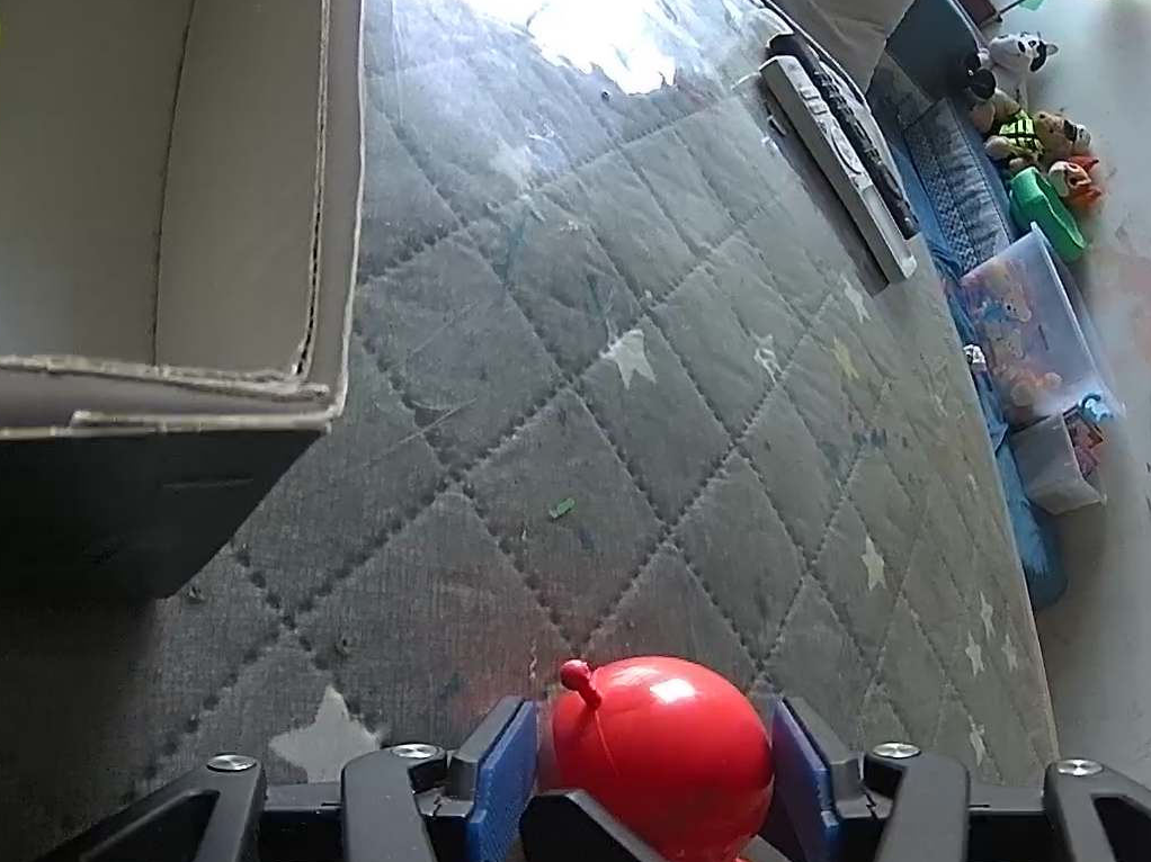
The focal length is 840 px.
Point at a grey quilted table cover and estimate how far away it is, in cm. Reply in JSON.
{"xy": [647, 412], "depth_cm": 25.4}
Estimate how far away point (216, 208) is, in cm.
12.1
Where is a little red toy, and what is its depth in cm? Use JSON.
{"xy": [659, 737], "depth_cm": 13.9}
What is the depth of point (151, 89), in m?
0.150
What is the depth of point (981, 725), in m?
0.375
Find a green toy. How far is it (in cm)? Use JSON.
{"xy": [1041, 209], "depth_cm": 178.0}
